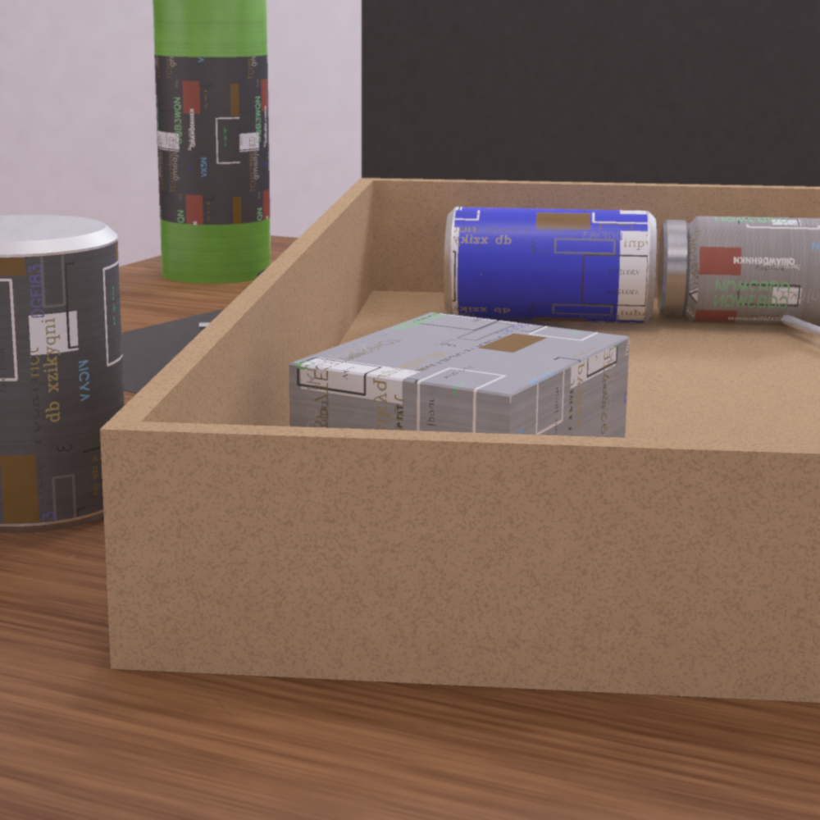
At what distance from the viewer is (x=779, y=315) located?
936 mm

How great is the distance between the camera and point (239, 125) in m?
1.068

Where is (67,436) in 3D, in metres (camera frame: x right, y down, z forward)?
(-0.127, 0.010, 0.596)

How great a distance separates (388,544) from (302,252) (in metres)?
0.319

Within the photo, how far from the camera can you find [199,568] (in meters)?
0.474

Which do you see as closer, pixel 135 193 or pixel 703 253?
pixel 703 253

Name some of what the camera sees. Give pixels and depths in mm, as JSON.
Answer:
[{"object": "can", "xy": [550, 264], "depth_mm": 926}]

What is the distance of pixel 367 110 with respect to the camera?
149.8 centimetres

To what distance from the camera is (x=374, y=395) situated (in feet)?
2.005

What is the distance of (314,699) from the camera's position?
46.6 centimetres

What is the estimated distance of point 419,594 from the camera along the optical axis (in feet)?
1.539

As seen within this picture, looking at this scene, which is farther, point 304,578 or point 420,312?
point 420,312

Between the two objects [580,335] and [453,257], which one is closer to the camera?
[580,335]

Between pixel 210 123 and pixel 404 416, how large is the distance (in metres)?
0.510

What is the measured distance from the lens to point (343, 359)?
2.077 ft

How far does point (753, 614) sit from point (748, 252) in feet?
1.626

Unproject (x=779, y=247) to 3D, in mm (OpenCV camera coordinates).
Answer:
(212, -93, 923)

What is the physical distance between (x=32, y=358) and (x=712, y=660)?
0.883 ft
